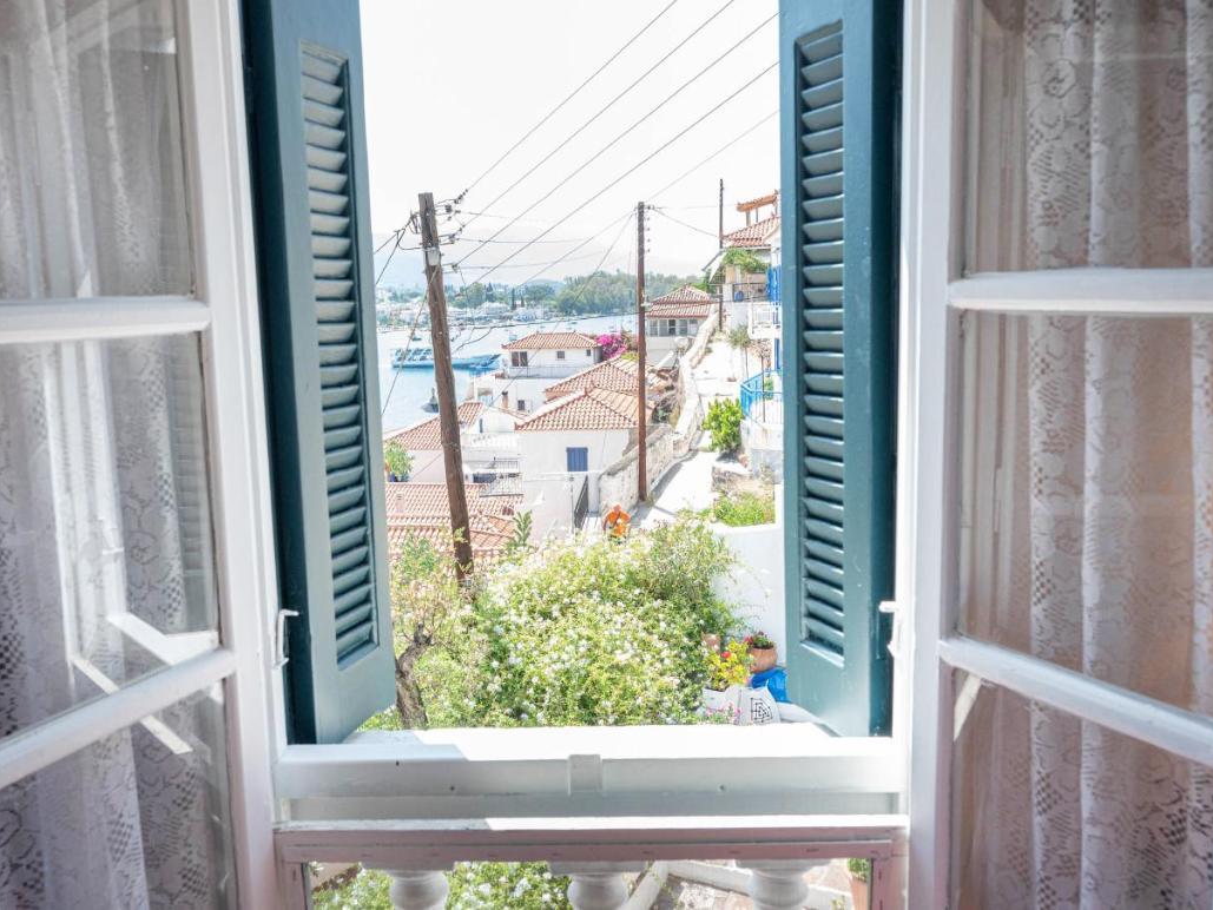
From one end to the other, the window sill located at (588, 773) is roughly 0.94 m.
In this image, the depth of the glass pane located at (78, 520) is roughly 1.41 m.
